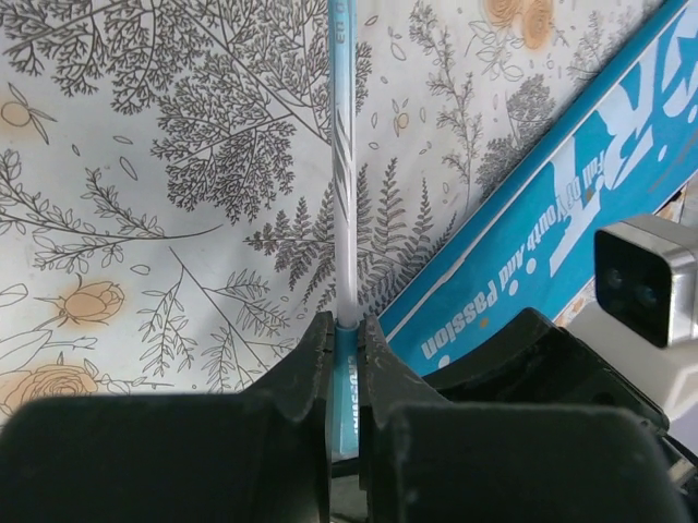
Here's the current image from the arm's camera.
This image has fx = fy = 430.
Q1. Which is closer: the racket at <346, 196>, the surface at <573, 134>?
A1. The racket at <346, 196>

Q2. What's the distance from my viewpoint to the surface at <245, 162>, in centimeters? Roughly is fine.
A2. Around 17 cm

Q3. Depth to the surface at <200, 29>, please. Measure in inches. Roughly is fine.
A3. Around 6 in

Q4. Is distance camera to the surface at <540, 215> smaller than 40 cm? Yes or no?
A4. Yes

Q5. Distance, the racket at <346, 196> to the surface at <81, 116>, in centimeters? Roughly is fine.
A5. Around 9 cm

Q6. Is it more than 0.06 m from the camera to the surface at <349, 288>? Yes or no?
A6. Yes

